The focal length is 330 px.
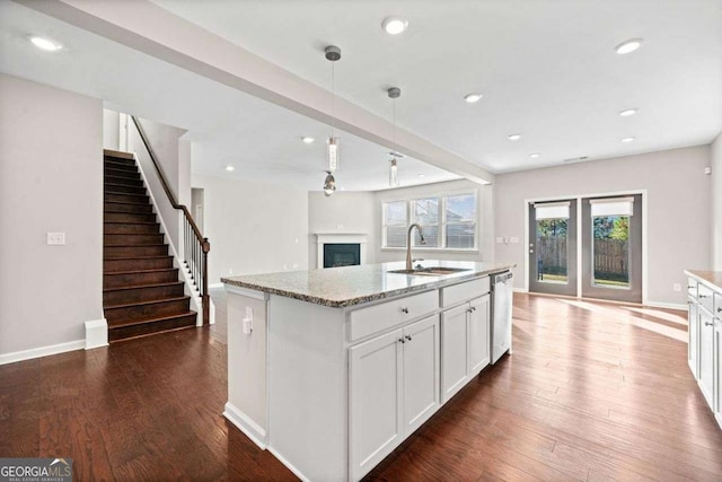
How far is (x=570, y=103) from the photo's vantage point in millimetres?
3436

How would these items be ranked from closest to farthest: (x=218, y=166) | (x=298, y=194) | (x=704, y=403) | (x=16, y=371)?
(x=704, y=403), (x=16, y=371), (x=218, y=166), (x=298, y=194)

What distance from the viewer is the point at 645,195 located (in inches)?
214

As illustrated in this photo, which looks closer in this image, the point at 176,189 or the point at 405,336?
the point at 405,336

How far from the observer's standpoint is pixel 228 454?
1761 millimetres

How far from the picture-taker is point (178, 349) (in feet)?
11.1

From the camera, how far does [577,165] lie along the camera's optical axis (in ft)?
20.0

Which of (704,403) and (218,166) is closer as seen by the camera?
(704,403)

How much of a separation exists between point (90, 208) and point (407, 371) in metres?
3.66

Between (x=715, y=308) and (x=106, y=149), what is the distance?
28.8ft

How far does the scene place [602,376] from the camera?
2.75 meters

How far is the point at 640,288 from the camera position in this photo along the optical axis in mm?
5551

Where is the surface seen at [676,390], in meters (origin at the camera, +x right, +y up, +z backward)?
(2.42, -1.14, -2.50)

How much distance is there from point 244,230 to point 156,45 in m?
6.30

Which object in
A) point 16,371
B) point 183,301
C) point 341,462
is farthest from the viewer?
point 183,301

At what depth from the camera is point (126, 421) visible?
80.7 inches

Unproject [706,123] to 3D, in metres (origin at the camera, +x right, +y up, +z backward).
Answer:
(4.28, 1.45, -4.03)

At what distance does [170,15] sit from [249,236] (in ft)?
21.1

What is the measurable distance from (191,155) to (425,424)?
525 cm

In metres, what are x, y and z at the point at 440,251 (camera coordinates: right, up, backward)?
(2.03, -0.26, -8.30)

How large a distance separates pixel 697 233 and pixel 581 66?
428 centimetres

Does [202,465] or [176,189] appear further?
[176,189]

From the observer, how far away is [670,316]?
4.73 m
